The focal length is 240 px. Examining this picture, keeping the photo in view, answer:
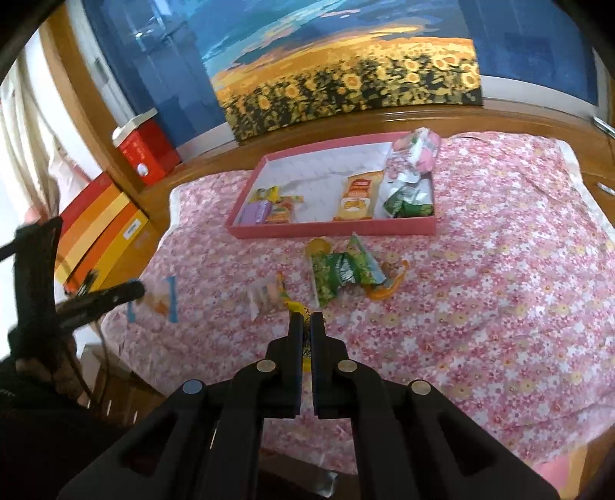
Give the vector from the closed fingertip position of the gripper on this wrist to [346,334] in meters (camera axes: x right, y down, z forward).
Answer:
(0.031, 0.029, 0.064)

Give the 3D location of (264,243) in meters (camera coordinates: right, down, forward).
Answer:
(-0.058, -0.019, 0.314)

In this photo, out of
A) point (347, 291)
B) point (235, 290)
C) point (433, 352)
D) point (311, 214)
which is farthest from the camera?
point (311, 214)

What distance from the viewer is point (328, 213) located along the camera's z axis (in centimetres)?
30.2

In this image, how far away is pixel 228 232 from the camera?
1.181 feet

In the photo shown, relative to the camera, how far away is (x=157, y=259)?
397 mm

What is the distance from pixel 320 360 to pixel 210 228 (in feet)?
1.201

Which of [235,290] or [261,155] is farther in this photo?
[261,155]

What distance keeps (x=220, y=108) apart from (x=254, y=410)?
21.09 inches

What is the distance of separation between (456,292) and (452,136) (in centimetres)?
26.5

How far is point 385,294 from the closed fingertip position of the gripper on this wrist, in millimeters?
96

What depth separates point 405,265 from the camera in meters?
0.215

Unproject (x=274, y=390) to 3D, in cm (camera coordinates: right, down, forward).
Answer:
(-1.1, 4.3, 6.8)

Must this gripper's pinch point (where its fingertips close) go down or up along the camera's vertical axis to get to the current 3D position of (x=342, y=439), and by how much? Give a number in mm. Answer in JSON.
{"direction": "down", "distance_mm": 91}

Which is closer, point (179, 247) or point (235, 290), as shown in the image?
point (235, 290)

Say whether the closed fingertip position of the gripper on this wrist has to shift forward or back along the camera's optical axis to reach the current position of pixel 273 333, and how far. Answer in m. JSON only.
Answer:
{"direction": "forward", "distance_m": 0.087}

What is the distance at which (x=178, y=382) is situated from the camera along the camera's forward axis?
0.207m

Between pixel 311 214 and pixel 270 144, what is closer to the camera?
pixel 311 214

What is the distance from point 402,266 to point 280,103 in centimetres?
36.9

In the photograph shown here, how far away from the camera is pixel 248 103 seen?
387 millimetres

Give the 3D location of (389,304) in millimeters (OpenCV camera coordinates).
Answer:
(72, 41, 198)

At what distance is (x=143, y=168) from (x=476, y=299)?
0.835 m

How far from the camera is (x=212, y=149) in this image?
53.1 centimetres

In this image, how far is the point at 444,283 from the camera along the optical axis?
18.7cm

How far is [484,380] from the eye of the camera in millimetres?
121

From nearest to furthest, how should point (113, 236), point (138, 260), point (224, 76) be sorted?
point (224, 76) → point (113, 236) → point (138, 260)

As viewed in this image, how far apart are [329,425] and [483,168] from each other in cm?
35.7
